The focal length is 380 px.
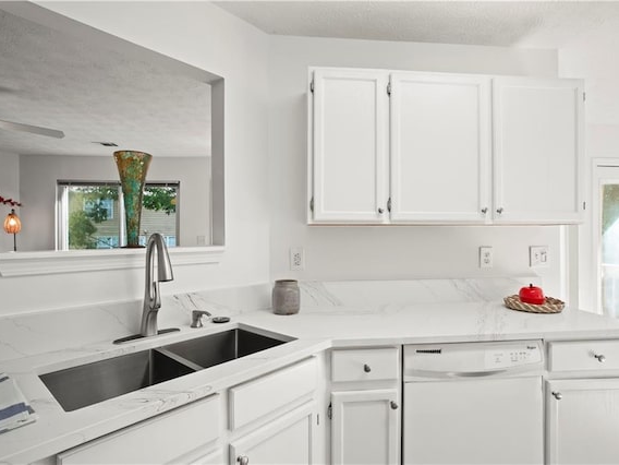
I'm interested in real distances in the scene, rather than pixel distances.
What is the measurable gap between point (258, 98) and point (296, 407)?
150cm

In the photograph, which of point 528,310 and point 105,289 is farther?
point 528,310

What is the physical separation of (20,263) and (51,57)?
1.85m

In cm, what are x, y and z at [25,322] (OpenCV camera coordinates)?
(-91, 29, 122)

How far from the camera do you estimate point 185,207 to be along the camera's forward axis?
597 cm

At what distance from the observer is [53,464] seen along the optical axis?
791 millimetres

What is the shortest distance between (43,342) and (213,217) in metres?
0.87

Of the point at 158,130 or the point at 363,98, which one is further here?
the point at 158,130

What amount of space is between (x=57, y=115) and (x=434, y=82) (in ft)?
11.5

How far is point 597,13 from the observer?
1.87 meters

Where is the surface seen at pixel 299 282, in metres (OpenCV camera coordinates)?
(-0.06, 0.27, 2.05)

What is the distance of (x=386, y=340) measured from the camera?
4.77ft

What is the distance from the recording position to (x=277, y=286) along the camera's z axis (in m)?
1.86

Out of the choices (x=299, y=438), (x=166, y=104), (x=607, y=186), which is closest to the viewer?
(x=299, y=438)

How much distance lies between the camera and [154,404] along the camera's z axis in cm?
93

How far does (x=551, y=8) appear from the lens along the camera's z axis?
1.82 metres

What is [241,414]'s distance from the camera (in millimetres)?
1127

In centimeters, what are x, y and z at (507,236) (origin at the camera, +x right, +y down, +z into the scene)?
(117, 2, 224)

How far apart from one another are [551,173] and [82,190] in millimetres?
6154

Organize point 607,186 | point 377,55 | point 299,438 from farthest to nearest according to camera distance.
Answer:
point 607,186
point 377,55
point 299,438

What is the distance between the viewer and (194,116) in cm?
370

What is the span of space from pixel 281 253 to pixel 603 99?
10.1 feet
